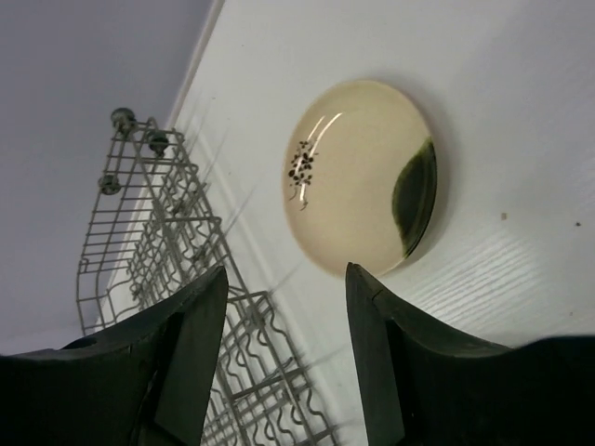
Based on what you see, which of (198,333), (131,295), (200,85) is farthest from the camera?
(131,295)

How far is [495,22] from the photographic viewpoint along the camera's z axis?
8.12 inches

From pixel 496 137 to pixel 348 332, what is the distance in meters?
0.18

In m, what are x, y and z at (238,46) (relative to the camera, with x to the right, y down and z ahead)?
(-0.066, -0.195, 0.398)

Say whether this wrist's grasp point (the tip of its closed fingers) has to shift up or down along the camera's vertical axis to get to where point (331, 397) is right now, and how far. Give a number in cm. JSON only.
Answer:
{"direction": "down", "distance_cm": 13.2}

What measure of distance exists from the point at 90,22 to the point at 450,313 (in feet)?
1.53

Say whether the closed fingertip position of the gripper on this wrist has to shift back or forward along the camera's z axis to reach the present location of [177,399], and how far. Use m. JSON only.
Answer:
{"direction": "back", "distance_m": 0.063}

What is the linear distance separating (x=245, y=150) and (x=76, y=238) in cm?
48.0

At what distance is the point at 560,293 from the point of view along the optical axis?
0.19m

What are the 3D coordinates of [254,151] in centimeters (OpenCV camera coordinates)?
(-4.8, -7.8, 38.8)

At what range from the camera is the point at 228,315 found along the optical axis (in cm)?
44.3

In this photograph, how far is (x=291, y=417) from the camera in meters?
0.36

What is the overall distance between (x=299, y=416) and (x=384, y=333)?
31.1 cm

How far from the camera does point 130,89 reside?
0.49 metres

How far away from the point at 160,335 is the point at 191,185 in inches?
17.28

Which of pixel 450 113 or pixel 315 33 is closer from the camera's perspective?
pixel 450 113

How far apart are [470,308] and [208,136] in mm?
359

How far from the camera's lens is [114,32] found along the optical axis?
1.394 feet

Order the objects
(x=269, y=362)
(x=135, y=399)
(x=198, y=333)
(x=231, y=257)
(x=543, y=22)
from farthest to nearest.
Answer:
(x=231, y=257) > (x=269, y=362) > (x=543, y=22) > (x=198, y=333) > (x=135, y=399)

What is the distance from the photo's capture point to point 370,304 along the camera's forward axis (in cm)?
10.0

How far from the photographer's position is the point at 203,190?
47.4cm

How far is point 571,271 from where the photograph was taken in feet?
0.61

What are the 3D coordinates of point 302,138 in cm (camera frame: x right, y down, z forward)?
(0.3, -7.7, 32.4)

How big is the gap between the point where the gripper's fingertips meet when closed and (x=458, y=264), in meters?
0.13

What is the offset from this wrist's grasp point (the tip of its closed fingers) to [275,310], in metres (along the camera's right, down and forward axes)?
(-0.019, 0.067, 0.225)

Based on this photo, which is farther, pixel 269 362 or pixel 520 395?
pixel 269 362
